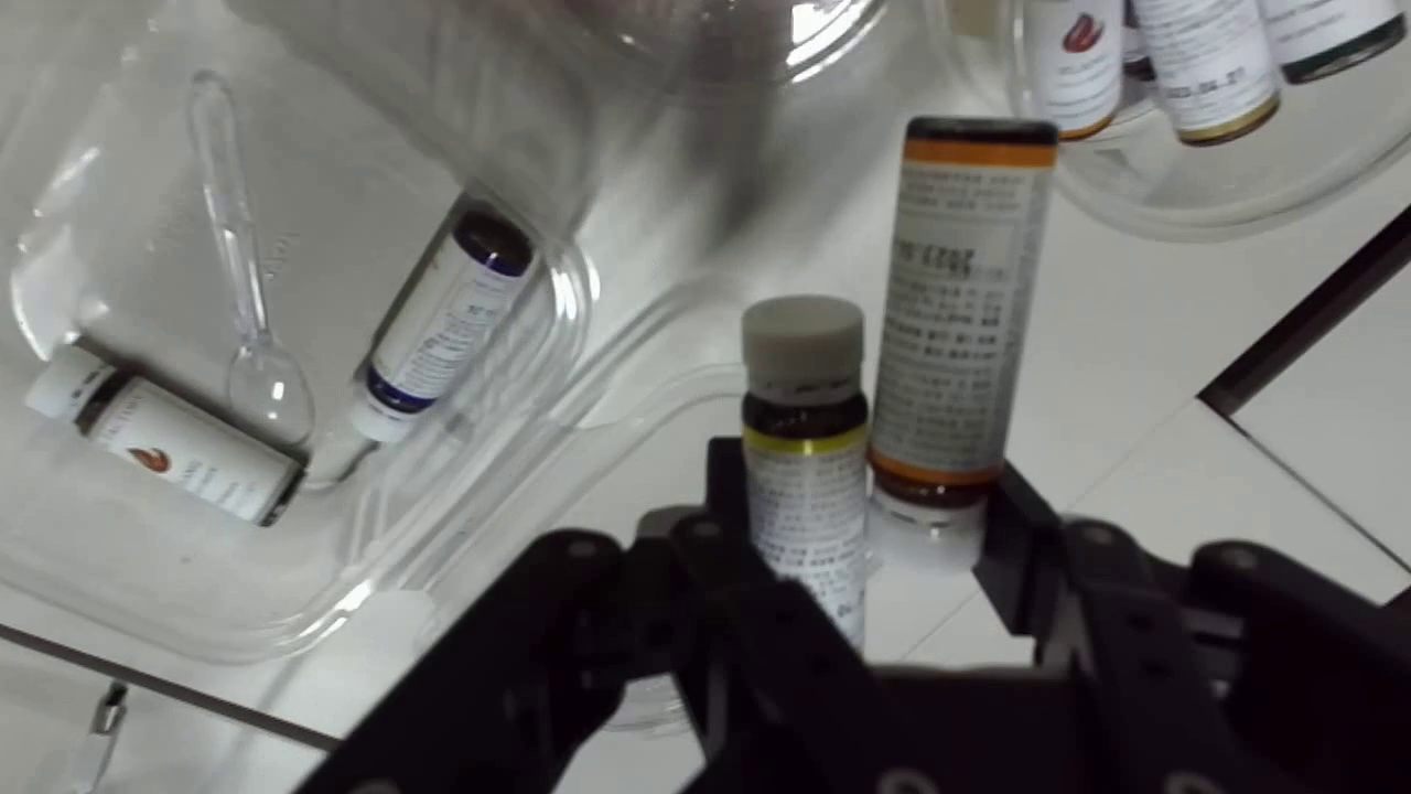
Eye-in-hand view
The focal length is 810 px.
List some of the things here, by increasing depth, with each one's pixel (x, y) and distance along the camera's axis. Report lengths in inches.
clear plastic container: [1134, 175], 9.0 in
clear plastic container: [363, 122], 9.1 in
clear plastic spoon: [266, 386], 10.5 in
clear plastic container: [626, 443], 11.5 in

